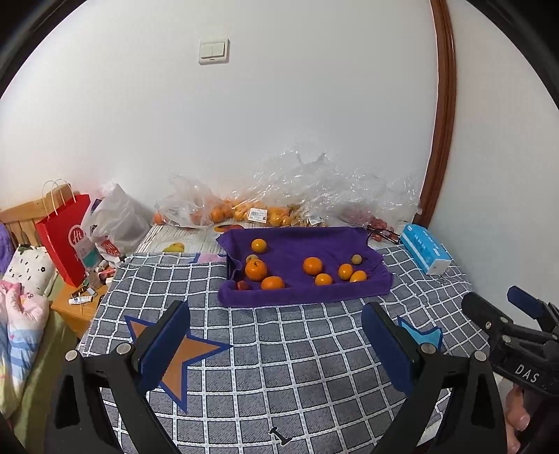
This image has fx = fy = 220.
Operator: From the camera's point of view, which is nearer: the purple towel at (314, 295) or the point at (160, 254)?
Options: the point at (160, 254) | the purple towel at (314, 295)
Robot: the purple towel at (314, 295)
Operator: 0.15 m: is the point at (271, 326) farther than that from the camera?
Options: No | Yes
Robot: Yes
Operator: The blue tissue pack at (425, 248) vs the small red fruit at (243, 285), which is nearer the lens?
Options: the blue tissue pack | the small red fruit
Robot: the small red fruit
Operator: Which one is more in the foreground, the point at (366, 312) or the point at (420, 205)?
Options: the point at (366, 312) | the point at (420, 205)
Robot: the point at (366, 312)
